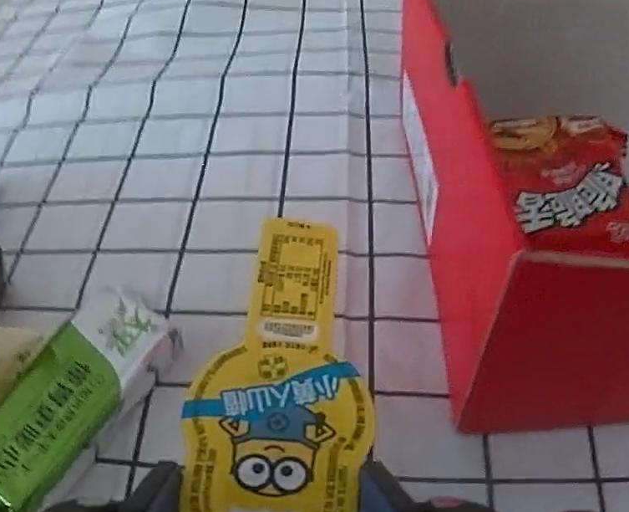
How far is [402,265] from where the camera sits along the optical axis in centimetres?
30.3

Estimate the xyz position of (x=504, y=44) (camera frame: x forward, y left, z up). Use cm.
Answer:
(33.3, -11.0, 12.3)

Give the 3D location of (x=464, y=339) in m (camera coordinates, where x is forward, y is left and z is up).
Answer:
(0.225, -0.056, -0.030)

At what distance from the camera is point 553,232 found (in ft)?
0.925

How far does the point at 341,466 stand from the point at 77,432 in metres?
0.131

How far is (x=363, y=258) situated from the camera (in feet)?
1.003

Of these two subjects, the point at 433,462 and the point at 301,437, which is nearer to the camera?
the point at 301,437

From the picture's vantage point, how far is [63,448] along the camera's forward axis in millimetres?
222

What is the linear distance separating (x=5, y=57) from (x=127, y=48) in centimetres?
12.4

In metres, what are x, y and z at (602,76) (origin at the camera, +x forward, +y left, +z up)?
(0.345, -0.178, 0.114)

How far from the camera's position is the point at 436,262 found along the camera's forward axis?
0.282 metres

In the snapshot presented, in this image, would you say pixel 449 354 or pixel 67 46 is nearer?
pixel 449 354

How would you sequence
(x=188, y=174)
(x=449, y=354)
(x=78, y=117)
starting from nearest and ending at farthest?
(x=449, y=354) < (x=188, y=174) < (x=78, y=117)

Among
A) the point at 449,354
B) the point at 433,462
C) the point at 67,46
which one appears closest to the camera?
the point at 433,462

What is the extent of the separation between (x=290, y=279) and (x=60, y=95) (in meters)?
0.323

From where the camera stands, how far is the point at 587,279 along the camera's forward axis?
0.532ft

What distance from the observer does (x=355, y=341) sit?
274 mm

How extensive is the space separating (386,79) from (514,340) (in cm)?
26.1

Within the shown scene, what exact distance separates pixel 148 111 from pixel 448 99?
0.768ft

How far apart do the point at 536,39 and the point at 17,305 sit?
0.321 metres

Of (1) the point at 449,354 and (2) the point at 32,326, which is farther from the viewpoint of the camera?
(2) the point at 32,326

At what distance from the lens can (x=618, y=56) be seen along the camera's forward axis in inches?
13.17

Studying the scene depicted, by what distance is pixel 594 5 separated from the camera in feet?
1.026
